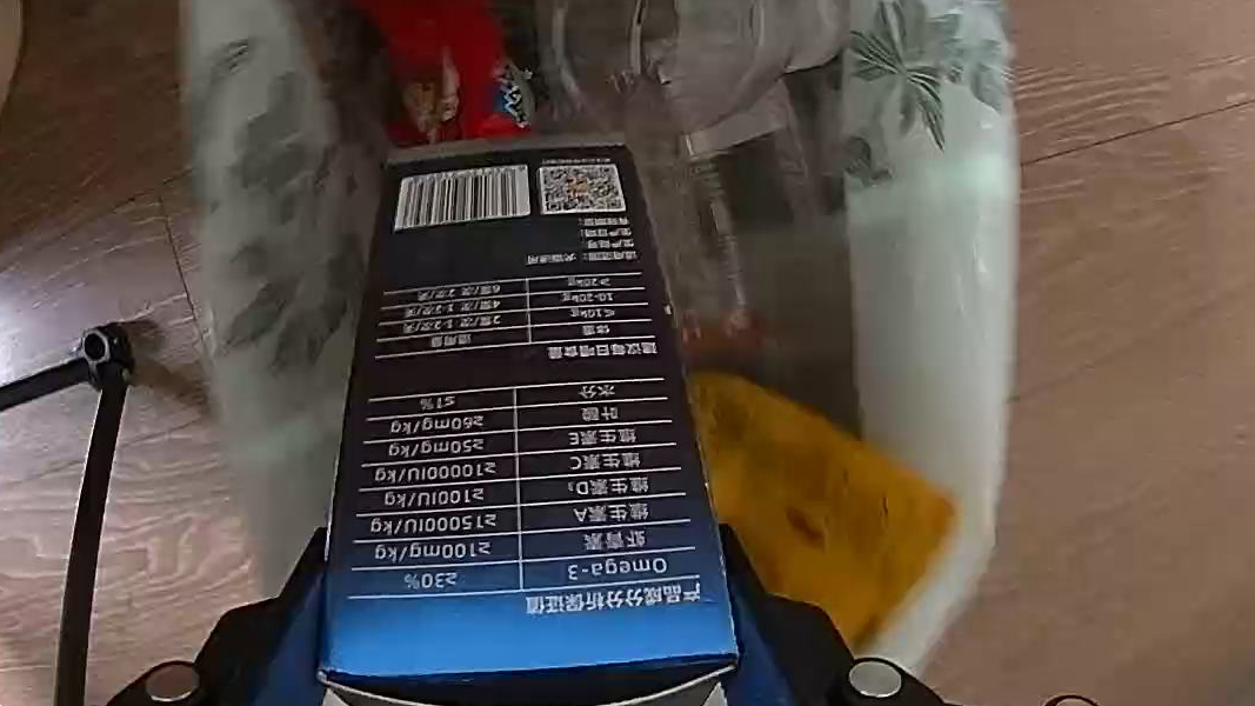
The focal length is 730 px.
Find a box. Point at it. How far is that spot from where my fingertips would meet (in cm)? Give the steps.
Where the fingertips would meet: at (531, 554), depth ≈ 12.9 cm
Box: at (527, 581), depth ≈ 9.8 cm
Forward = object depth - fingertip depth = 9.8 - 12.9 = -3.1 cm
Right of the fingertips ≈ -0.1 cm
Down from the fingertips ≈ -0.5 cm
Total distance = √(forward² + right² + down²) = √((-3.1)² + (-0.1)² + (-0.5)²) = 3.1 cm
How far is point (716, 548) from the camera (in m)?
0.10
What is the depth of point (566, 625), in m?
0.09
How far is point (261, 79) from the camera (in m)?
0.15
